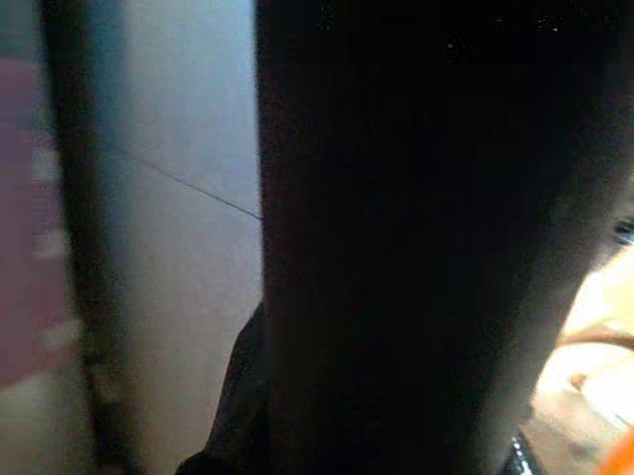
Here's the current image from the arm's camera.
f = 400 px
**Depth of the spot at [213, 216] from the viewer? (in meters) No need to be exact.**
That's 0.51 m.

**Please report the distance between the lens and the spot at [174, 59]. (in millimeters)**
494 mm from the camera.

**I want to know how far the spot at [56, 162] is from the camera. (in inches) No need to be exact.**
18 in.

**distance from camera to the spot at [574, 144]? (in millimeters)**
It's 41 mm away.

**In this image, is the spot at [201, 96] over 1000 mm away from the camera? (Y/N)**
N.

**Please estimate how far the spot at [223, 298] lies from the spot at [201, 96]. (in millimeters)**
259 mm

